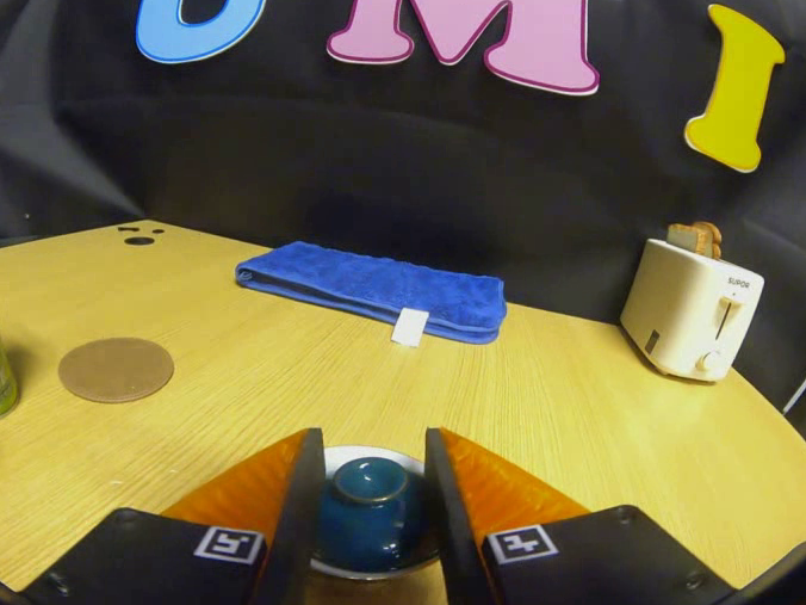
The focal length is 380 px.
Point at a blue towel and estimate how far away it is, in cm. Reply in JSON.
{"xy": [364, 284], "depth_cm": 52.6}
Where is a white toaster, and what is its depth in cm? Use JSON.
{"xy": [692, 300], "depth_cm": 34.0}
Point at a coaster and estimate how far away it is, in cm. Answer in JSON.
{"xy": [115, 371], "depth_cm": 24.3}
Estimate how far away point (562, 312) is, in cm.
58.9
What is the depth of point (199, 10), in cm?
45.1
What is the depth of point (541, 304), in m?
0.595
